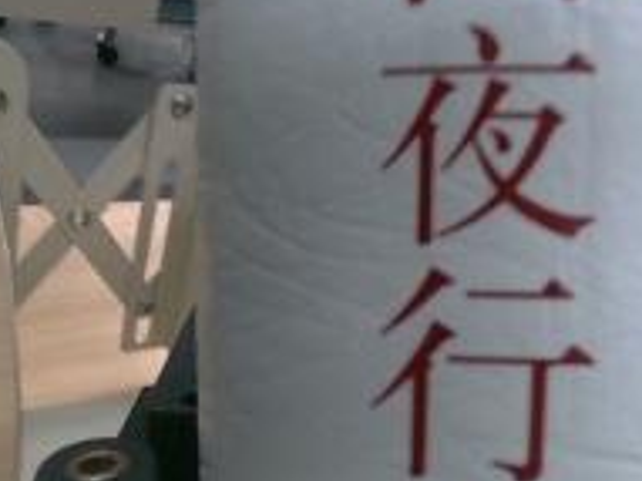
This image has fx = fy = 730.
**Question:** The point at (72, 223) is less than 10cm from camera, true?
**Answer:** no

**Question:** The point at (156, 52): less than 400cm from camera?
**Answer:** yes

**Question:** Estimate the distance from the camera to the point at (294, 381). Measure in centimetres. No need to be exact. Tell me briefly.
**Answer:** Its depth is about 6cm.

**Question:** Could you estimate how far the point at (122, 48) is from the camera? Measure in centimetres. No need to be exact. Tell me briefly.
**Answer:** The camera is 210cm from the point at (122, 48).

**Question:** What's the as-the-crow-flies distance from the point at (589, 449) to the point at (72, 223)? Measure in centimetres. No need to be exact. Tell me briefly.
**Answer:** The distance is about 27cm.

